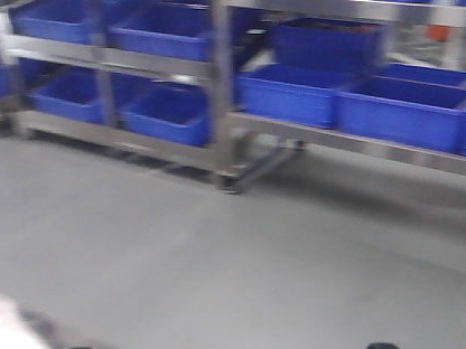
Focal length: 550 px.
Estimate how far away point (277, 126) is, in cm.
224.1
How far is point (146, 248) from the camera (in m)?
2.095
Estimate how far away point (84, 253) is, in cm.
206.6
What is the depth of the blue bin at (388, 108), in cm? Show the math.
Actual span ≈ 44.6 cm
Edge pixels: (339, 99), (463, 122)
Span in pixels = sqrt((463 - 339)^2 + (122 - 99)^2) = 126 px
Depth = focal length * actual span / span in pixels = 550 * 44.6 / 126 = 194.7 cm
